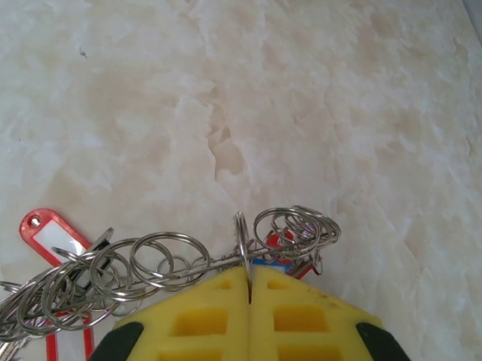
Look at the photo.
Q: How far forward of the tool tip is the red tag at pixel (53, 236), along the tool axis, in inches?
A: 3.6 inches
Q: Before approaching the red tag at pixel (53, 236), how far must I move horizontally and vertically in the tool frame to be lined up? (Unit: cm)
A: Left by 11.6 centimeters and down by 5.6 centimeters
